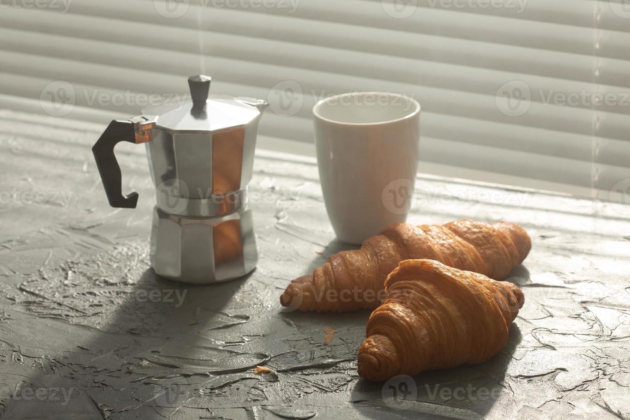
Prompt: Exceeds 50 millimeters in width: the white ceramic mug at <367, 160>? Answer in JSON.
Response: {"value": true}

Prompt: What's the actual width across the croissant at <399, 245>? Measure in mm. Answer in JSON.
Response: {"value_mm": 61}

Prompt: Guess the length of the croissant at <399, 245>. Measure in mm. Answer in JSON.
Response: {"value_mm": 185}

